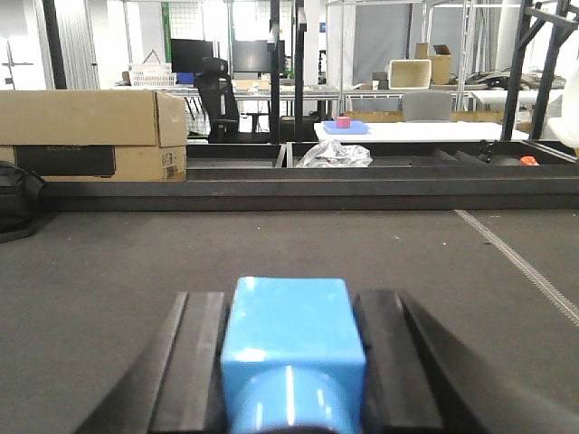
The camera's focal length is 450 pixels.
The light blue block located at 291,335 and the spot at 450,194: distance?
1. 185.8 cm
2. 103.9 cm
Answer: 2
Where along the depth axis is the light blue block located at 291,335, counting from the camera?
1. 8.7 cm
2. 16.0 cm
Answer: 1
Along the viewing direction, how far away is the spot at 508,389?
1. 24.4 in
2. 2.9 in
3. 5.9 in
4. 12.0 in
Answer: 2
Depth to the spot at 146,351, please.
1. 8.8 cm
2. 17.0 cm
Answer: 1
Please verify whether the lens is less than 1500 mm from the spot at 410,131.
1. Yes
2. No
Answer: 2
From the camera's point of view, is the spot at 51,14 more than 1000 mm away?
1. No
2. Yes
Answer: 2
